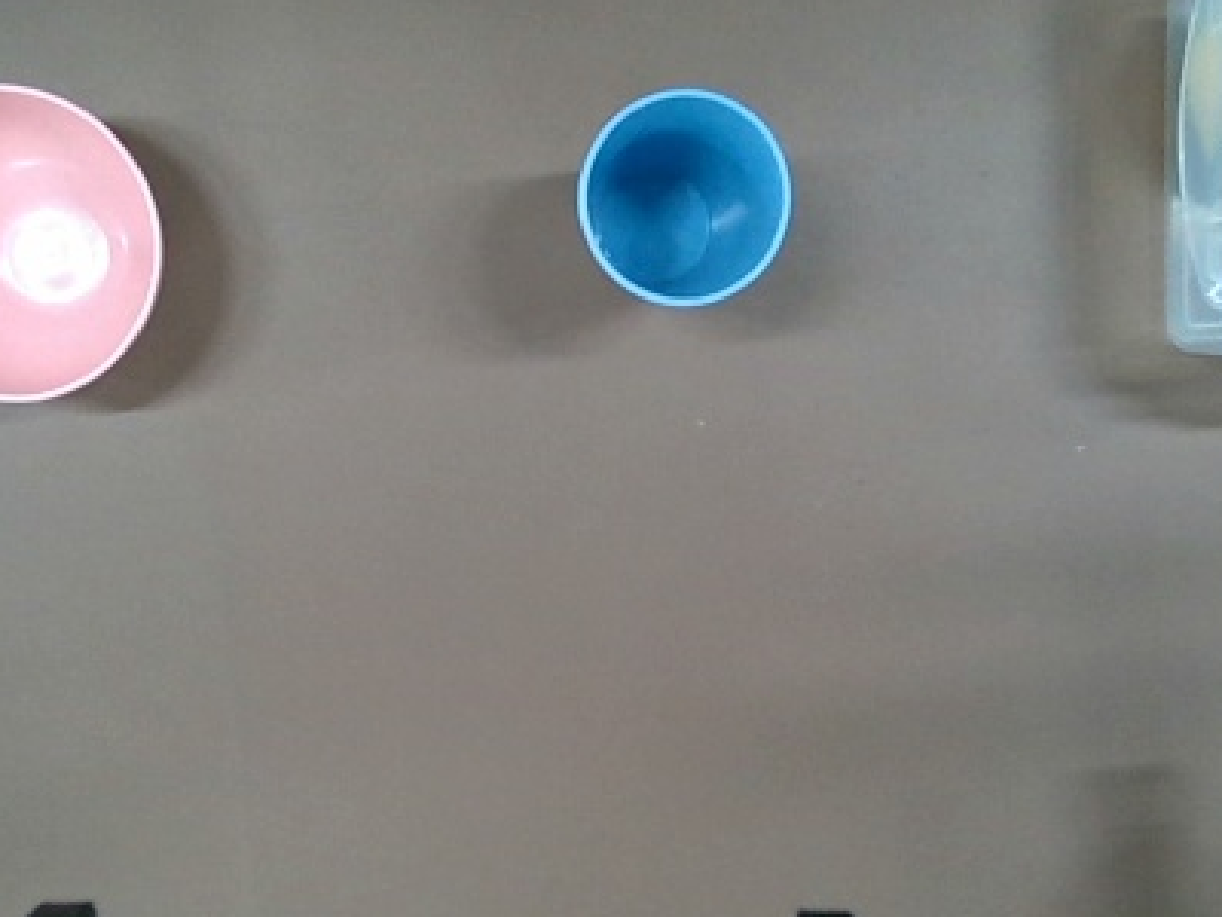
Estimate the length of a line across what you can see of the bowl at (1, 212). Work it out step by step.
True span: about 13.8 cm
Opposite edges: (4, 84), (4, 401)
Span in the image = 401 - 84 = 317 px
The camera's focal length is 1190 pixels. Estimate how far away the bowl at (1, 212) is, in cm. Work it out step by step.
Distance = focal length * true span / span in the image = 1190 * 13.8 / 317 = 51.8 cm
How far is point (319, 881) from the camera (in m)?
0.606
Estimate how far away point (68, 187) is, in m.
0.545
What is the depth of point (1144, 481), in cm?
58.8
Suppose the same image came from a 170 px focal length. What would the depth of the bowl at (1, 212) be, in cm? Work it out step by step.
Distance = focal length * true span / span in the image = 170 * 13.8 / 317 = 7.4 cm
